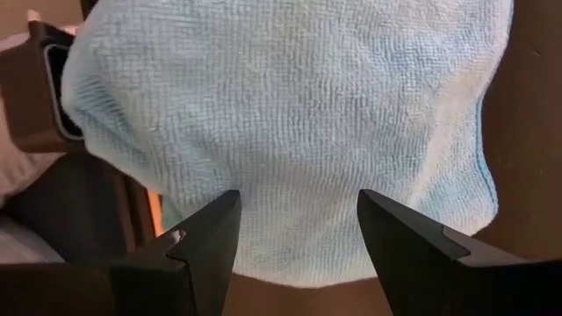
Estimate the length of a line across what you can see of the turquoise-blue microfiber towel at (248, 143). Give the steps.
Real size ≈ 16.2 cm
Opposite edges: (86, 143), (481, 143)
Size in the image = 481 - 86 = 395 px
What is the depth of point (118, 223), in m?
0.17
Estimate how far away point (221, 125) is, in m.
0.09
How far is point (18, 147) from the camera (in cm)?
12.1
